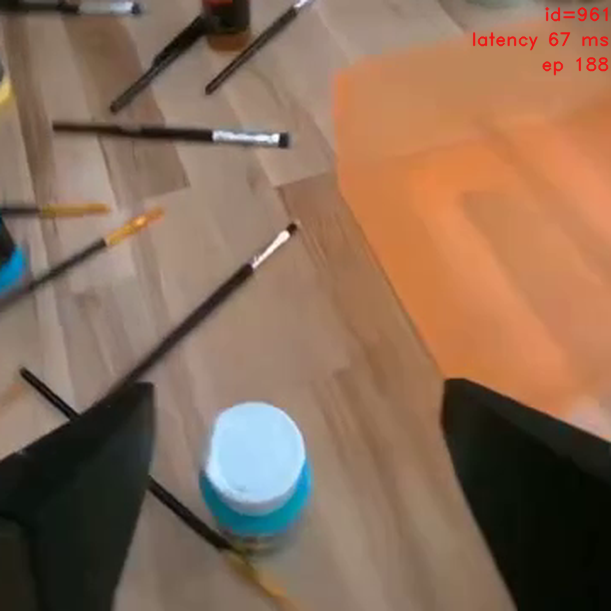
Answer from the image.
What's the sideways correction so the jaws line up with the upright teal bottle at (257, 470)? Left 1.1 centimeters.
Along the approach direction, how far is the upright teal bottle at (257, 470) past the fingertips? 1.9 centimeters.
